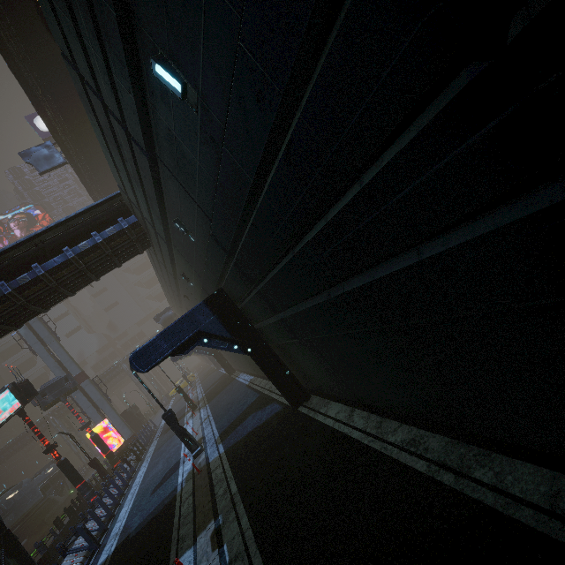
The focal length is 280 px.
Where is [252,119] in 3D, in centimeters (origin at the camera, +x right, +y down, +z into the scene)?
(-36, -194, 337)

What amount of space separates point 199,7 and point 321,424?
865 centimetres

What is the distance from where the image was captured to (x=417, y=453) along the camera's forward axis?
15.9 feet

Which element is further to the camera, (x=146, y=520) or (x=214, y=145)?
(x=146, y=520)

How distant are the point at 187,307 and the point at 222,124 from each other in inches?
926

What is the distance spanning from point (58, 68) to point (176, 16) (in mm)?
21807

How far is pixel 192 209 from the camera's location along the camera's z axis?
25.5 ft

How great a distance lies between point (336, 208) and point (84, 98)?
30.0ft

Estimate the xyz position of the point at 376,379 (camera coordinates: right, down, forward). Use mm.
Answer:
(1898, 1952, 5703)

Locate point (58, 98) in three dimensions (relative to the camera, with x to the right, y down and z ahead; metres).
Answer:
(-15.35, -12.62, 19.38)

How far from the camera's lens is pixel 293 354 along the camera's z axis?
30.0 feet

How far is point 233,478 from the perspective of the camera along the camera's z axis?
343 inches

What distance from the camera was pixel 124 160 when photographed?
9031mm

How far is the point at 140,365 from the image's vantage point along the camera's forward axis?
854 cm

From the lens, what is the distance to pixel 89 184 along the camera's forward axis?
28.5m

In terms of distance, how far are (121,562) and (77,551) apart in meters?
4.25

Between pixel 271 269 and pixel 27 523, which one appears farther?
pixel 27 523

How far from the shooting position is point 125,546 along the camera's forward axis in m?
10.0

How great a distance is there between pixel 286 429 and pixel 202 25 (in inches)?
381

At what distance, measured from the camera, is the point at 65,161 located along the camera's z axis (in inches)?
1006

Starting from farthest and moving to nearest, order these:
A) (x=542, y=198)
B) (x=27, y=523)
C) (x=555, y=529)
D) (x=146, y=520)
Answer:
(x=27, y=523)
(x=146, y=520)
(x=555, y=529)
(x=542, y=198)

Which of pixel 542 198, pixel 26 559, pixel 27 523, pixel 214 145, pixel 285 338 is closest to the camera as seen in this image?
pixel 542 198

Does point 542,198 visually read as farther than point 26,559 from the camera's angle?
No
